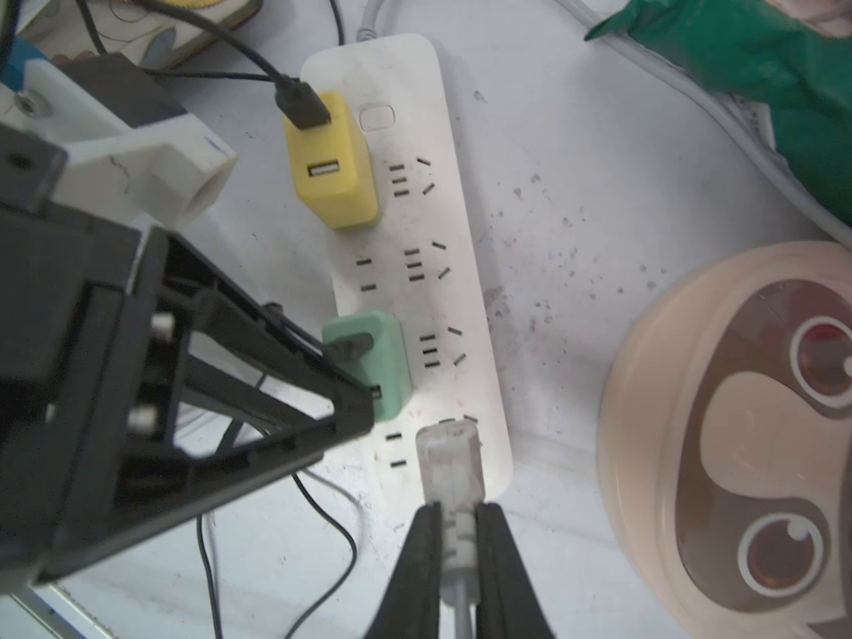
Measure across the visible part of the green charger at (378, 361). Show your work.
Real span ~ 3.9 cm
Endpoints: (351, 315), (404, 404)
Span in pixels = sqrt((404 - 351)**2 + (404 - 315)**2) = 104 px
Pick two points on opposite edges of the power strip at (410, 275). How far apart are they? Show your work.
Real span ~ 7.8 cm
Endpoints: (334, 290), (475, 264)
Span in pixels = sqrt((475 - 334)**2 + (290 - 264)**2) = 143 px
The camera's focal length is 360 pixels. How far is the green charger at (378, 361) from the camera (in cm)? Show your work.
Depth = focal length * real span / span in pixels = 360 * 3.9 / 104 = 13.5 cm
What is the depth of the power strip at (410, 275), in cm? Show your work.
Depth = focal length * real span / span in pixels = 360 * 7.8 / 143 = 19.6 cm
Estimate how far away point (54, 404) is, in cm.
6.7
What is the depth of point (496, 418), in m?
0.192
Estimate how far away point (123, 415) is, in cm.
6.9
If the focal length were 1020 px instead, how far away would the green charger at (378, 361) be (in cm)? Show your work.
Depth = focal length * real span / span in pixels = 1020 * 3.9 / 104 = 38.2 cm
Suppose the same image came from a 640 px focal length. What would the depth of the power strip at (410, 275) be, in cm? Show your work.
Depth = focal length * real span / span in pixels = 640 * 7.8 / 143 = 34.9 cm
